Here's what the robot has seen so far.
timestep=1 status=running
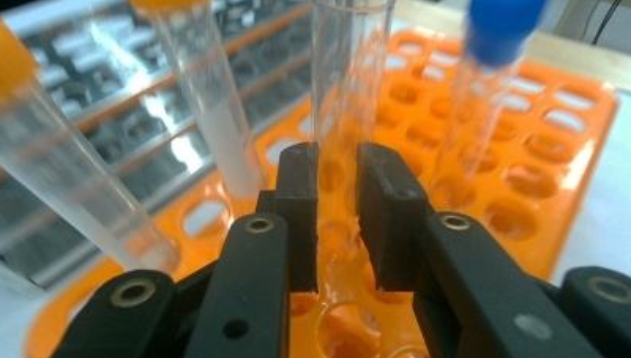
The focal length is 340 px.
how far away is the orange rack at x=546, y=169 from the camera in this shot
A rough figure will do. 5 inches
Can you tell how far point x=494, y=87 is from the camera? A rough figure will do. 3 inches
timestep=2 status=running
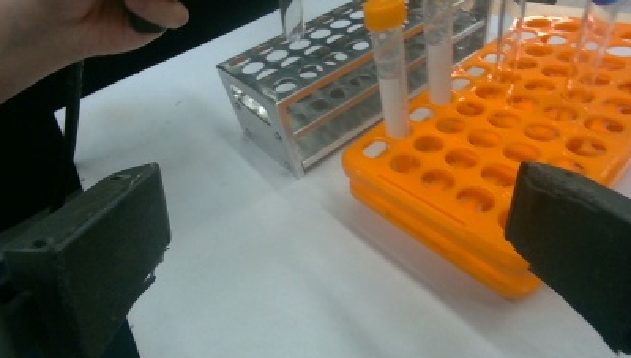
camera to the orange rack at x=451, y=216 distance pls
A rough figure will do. 7 inches
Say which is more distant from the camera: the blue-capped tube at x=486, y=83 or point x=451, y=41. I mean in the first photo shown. Point x=451, y=41
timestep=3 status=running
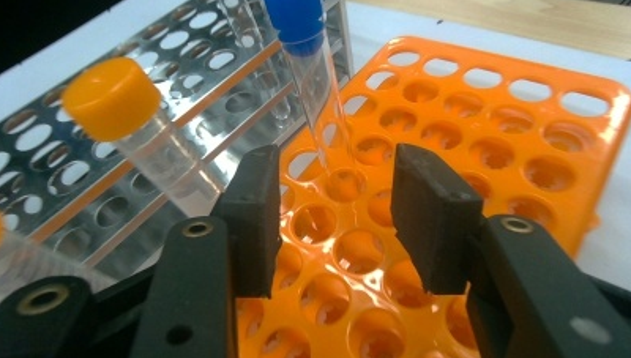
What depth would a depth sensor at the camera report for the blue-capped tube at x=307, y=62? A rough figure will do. 4 inches
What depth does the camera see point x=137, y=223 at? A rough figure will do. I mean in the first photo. 4 inches
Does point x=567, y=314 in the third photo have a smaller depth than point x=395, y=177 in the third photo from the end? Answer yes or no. Yes
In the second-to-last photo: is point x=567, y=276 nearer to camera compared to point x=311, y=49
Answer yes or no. Yes
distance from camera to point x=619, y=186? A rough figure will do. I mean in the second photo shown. 9 inches
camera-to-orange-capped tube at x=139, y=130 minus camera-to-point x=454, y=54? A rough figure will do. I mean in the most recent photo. -4 inches
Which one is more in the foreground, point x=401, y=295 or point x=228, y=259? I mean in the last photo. Point x=228, y=259
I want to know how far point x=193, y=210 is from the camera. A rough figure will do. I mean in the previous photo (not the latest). 11 inches
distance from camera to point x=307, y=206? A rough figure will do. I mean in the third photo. 6 inches
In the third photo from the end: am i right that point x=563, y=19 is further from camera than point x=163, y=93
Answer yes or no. Yes
